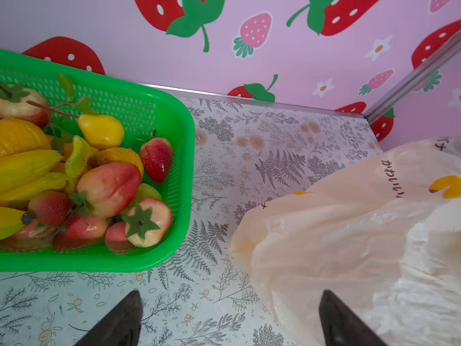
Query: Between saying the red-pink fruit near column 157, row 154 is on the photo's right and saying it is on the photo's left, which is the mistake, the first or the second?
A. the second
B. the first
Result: B. the first
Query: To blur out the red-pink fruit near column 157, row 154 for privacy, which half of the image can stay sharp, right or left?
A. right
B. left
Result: A. right
